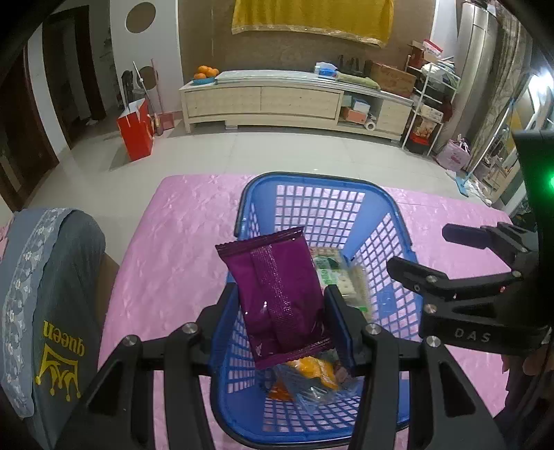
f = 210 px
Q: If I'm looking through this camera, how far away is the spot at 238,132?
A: The spot at 238,132 sits about 1400 millimeters away.
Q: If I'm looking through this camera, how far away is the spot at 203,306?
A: The spot at 203,306 sits about 267 millimeters away.
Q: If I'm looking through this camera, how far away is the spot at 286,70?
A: The spot at 286,70 sits about 1293 millimeters away.
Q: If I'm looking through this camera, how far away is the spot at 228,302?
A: The spot at 228,302 sits about 97 millimeters away.
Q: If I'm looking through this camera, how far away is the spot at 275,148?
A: The spot at 275,148 sits about 1283 millimeters away.
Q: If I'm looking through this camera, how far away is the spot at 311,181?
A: The spot at 311,181 sits about 243 millimeters away.
